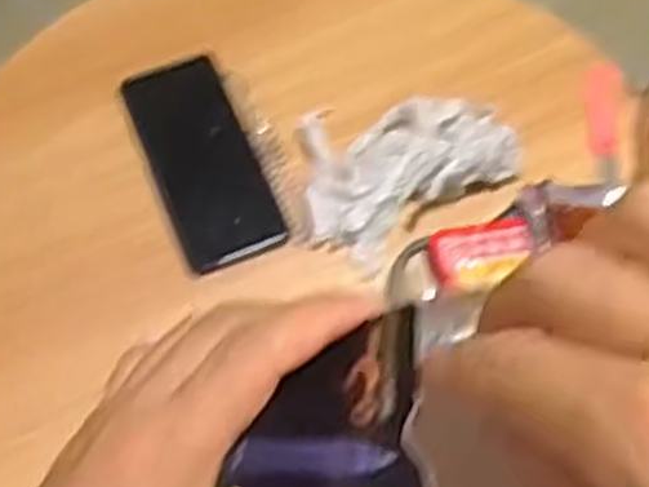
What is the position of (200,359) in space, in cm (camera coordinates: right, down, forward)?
(-3.5, 3.2, 28.4)

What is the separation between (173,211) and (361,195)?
13.4 centimetres

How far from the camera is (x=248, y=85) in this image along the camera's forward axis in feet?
2.478

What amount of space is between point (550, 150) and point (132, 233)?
30.6 centimetres

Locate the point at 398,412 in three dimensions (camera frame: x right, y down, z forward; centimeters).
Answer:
(1.8, 4.3, 26.9)

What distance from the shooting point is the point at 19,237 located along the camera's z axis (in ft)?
2.226

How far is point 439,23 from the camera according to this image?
0.799 m

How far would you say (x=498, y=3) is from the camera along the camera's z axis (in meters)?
0.811

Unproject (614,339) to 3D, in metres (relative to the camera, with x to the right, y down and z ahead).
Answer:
(0.058, 0.019, 0.216)

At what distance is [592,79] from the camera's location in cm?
77.3

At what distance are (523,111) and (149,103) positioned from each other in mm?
276

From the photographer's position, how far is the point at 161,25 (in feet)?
2.514

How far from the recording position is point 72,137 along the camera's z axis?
0.716 metres

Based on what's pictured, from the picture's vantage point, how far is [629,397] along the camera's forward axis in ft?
0.659

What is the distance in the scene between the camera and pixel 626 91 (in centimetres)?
77.5
